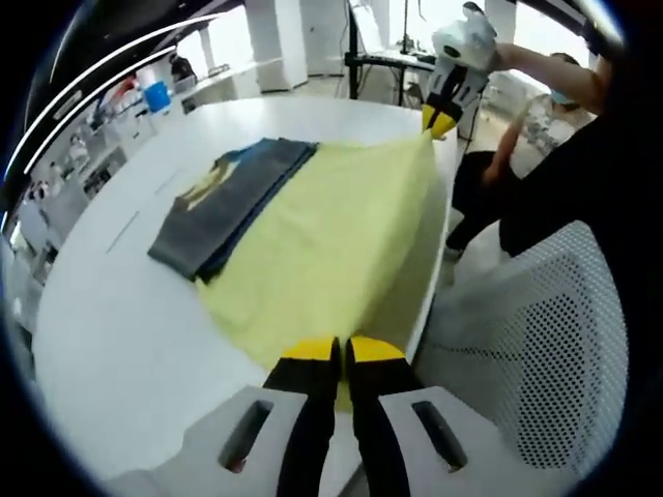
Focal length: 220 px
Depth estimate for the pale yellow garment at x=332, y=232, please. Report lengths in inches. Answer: 10.3 inches
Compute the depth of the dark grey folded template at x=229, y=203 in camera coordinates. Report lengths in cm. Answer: 30.2 centimetres
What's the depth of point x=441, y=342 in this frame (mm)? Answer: 177 millimetres
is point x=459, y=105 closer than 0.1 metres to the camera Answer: no
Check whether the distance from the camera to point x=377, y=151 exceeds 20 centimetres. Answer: yes
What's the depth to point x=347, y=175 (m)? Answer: 0.329 metres
